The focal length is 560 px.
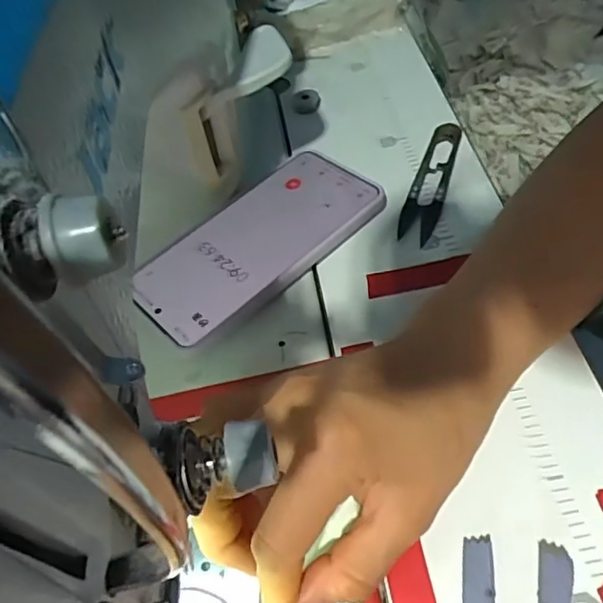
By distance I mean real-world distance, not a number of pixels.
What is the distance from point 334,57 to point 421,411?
14.03 inches

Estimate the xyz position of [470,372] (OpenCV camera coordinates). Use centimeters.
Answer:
(6.8, 2.8, 22.6)

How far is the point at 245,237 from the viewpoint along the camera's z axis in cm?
34.4

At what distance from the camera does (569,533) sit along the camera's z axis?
0.756 feet

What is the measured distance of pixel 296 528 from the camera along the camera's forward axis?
197mm

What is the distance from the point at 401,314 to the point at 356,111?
0.604ft

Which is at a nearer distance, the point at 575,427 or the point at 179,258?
the point at 575,427

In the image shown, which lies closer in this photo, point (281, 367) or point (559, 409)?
point (559, 409)

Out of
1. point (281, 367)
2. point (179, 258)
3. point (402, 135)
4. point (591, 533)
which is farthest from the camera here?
point (402, 135)

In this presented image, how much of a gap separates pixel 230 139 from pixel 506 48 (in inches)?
60.66

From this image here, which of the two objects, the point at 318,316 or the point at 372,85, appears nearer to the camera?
the point at 318,316

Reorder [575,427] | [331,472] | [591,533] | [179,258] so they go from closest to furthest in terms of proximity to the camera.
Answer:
[331,472] → [591,533] → [575,427] → [179,258]

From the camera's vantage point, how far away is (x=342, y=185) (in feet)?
1.168

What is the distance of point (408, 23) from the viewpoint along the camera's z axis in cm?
48.0

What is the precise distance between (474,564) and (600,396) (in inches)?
3.87

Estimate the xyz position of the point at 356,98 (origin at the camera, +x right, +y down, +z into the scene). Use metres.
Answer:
(0.041, -0.153, 0.425)

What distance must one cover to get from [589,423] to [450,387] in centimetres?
8.5

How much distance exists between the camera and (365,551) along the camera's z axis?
0.695 feet

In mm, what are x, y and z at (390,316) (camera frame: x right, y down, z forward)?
(48, 8, 308)

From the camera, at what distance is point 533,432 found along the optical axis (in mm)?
257

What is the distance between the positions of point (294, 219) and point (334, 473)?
18.8 cm

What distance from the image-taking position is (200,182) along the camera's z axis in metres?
0.355

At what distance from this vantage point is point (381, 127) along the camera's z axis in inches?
15.92
